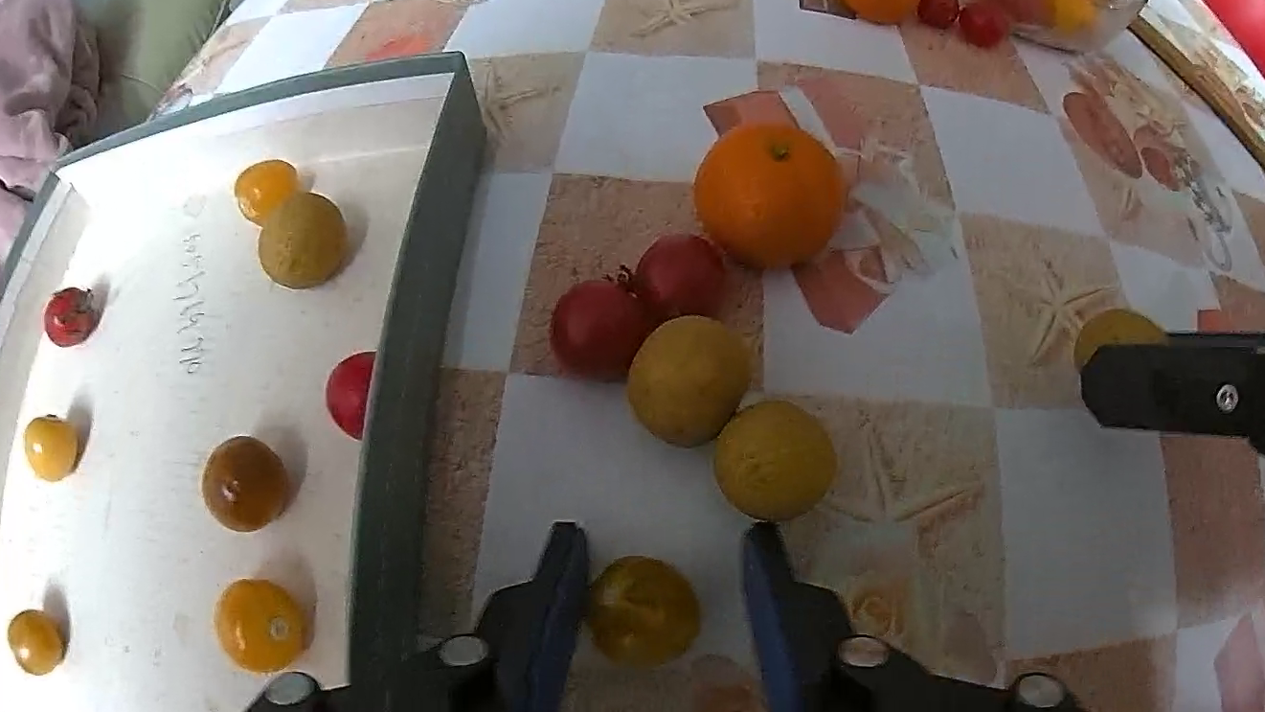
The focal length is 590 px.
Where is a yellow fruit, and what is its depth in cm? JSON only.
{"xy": [774, 457], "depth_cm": 11.3}
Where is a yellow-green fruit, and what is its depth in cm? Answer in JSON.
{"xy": [301, 249], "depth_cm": 13.2}
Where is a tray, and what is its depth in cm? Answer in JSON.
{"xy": [199, 353], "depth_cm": 13.8}
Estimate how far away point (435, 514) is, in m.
0.13
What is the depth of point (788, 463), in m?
0.11
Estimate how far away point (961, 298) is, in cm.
15.3
